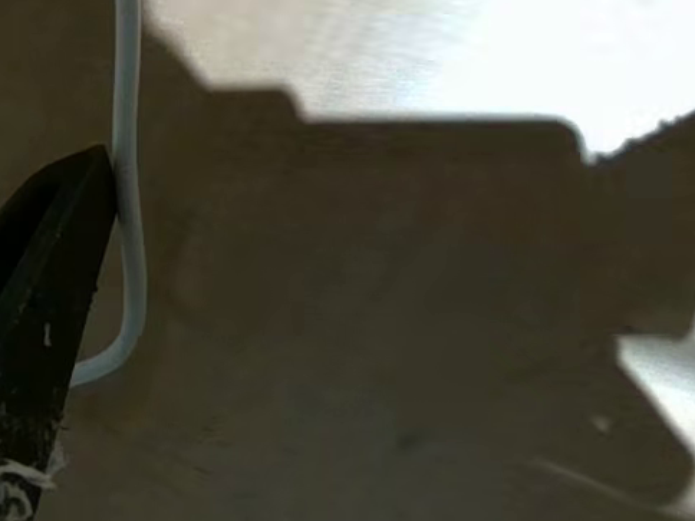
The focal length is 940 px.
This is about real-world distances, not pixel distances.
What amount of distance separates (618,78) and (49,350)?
0.10 meters

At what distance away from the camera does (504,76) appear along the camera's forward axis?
0.15 metres

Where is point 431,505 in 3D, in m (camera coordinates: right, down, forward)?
(0.016, 0.045, 0.173)

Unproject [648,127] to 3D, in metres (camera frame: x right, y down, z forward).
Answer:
(0.051, -0.023, 0.154)

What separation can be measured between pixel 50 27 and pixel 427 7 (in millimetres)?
61

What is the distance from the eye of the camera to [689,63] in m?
0.15

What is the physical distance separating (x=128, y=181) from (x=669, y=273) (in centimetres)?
9.4

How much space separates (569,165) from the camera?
0.510ft

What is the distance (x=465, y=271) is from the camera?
16.1cm

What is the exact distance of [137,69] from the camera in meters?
0.15

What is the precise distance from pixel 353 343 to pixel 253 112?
0.144 ft

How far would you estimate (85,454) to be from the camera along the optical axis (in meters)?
0.17

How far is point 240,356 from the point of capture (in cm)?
16.6

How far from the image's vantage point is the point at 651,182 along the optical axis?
156mm

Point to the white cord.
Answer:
(125, 65)
